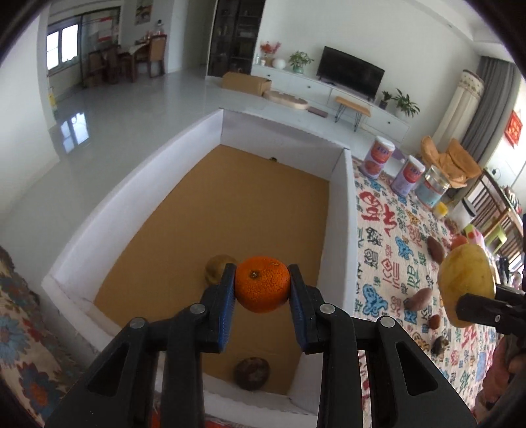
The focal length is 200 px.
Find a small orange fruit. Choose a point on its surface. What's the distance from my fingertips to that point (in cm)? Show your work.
Where the fingertips would meet: at (260, 271), depth ≈ 13.1 cm
Small orange fruit: at (262, 285), depth ≈ 9.7 cm
Ahead = object depth - fingertip depth = 9.7 - 13.1 = -3.4 cm
Right of the fingertips ≈ 0.1 cm
Down from the fingertips ≈ -0.1 cm
Total distance = √(ahead² + right² + down²) = √((-3.4)² + 0.1² + (-0.1)²) = 3.4 cm
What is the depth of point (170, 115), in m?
1.740
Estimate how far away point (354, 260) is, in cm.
21.2
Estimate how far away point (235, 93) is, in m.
2.358
